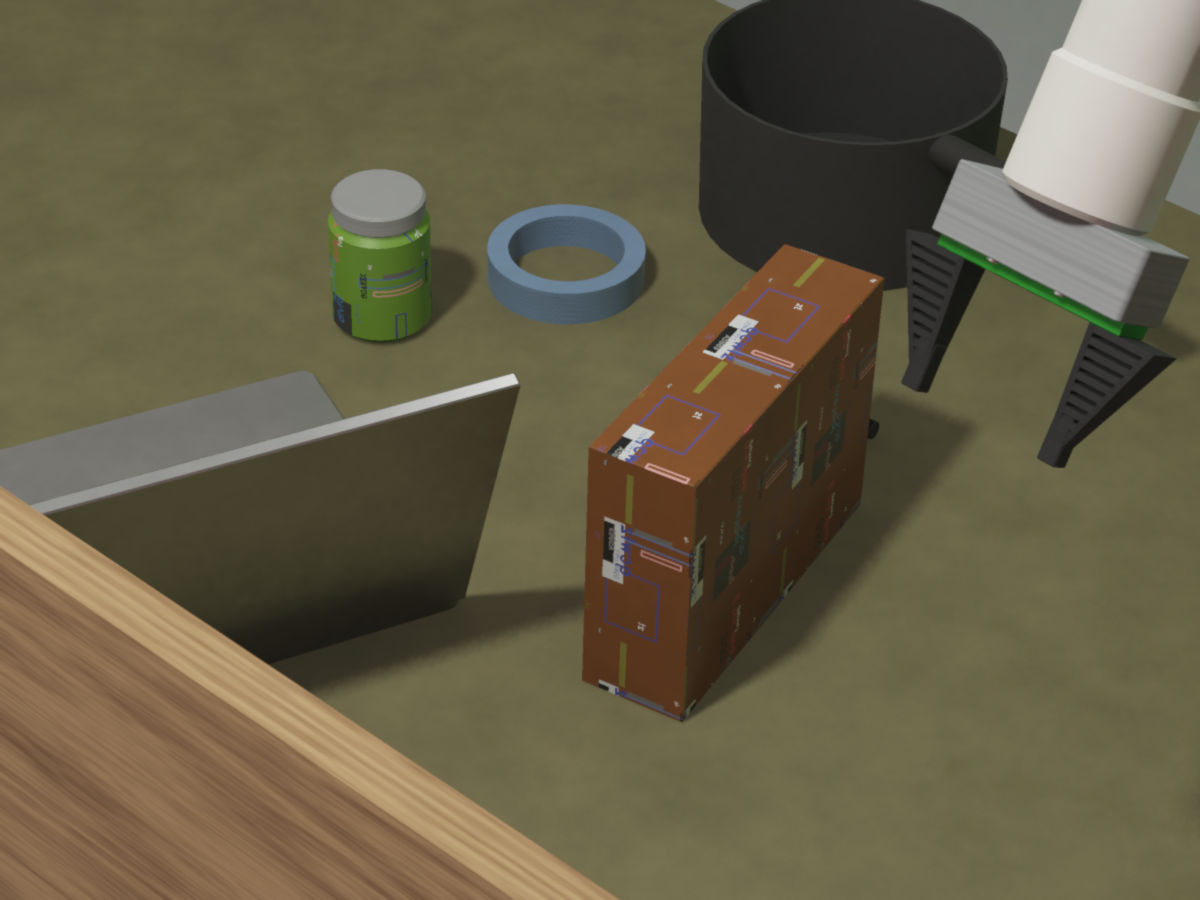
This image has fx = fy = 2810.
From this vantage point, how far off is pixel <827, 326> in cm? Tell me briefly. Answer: I'd say 152 cm.
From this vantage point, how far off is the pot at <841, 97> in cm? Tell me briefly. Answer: I'd say 196 cm.
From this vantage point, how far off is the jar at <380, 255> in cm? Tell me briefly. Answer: I'd say 173 cm.
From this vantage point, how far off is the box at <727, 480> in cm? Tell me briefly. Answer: I'd say 145 cm.
